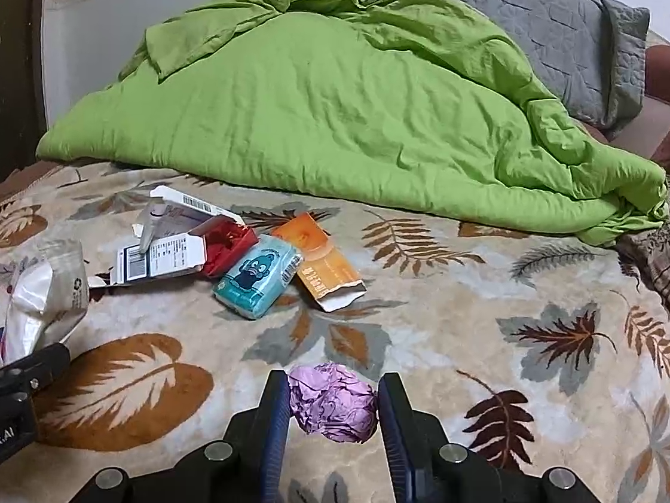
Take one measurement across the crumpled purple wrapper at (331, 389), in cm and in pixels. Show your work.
True size ≈ 2.7 cm
Edges: (331, 362), (333, 441)
Size in the image = √((333 - 331)² + (441 - 362)²) = 79 px
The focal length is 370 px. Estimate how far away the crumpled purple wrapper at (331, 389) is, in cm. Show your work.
Distance from the camera = focal length · true size / size in the image = 370 · 2.7 / 79 = 12.6 cm
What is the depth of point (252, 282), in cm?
31.3
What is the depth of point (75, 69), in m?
0.842
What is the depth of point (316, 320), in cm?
32.3
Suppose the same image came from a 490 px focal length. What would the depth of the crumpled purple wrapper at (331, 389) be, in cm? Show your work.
Distance from the camera = focal length · true size / size in the image = 490 · 2.7 / 79 = 16.7 cm
